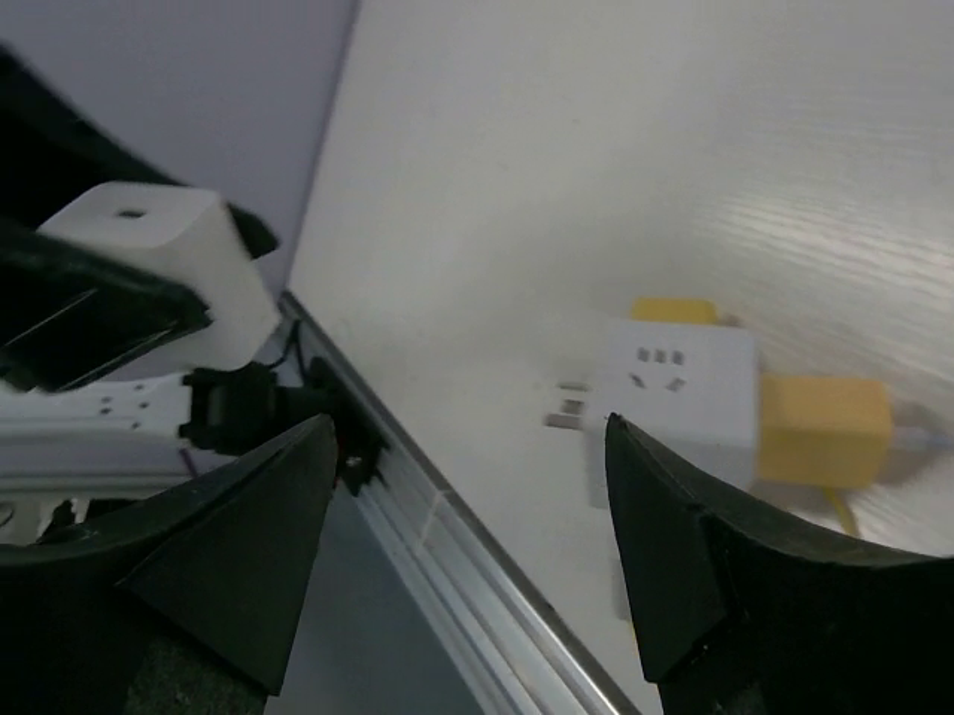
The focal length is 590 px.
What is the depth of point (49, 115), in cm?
20.1
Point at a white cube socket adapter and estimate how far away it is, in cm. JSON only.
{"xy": [173, 231], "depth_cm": 17.4}
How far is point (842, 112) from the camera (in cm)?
24.8
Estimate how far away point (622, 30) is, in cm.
35.7
